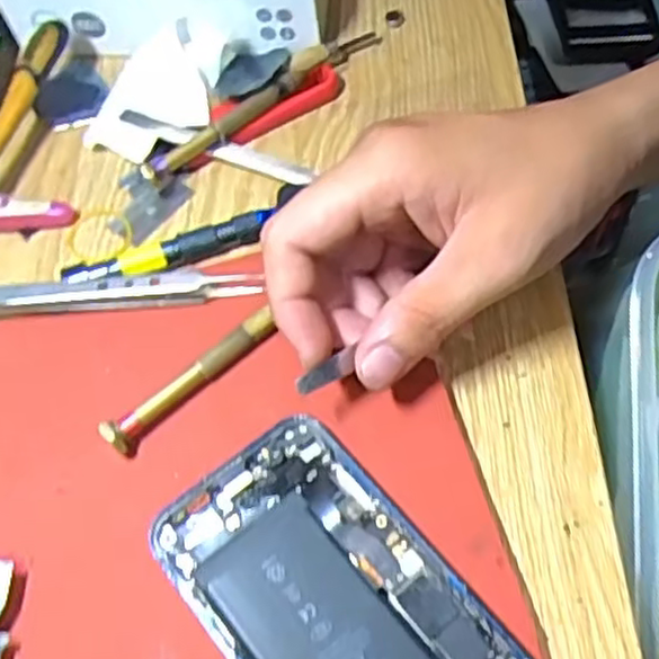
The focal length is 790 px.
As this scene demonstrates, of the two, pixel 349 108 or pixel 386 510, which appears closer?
pixel 386 510

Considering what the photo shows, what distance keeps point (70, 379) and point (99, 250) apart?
0.068 metres

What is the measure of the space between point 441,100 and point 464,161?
0.140 metres

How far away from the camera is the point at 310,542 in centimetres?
26.6

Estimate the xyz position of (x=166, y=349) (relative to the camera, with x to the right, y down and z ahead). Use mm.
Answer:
(-64, 8, 321)

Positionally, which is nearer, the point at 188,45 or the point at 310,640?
the point at 310,640

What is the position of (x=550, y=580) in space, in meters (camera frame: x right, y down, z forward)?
(0.076, 0.086, 0.263)

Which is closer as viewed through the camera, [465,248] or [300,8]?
[465,248]

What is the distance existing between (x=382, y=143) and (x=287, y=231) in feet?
0.141

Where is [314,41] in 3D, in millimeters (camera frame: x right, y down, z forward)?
(-6, -143, 397)

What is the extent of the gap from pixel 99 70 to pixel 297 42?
105mm

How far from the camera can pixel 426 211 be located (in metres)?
0.262

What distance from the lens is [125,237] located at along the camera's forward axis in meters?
0.361

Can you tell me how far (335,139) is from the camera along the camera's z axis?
37.7 cm

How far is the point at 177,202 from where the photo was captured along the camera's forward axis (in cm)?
37.0

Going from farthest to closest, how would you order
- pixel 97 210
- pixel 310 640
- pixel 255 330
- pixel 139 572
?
1. pixel 97 210
2. pixel 255 330
3. pixel 139 572
4. pixel 310 640

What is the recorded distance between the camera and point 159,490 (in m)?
0.290

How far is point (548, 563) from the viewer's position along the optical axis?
0.266 metres

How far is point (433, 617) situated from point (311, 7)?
0.280 metres

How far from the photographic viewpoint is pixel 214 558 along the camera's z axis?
268 mm

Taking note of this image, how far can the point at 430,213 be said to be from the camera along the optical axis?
263mm

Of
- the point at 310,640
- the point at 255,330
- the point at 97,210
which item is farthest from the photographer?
the point at 97,210

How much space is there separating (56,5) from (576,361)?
0.988 feet
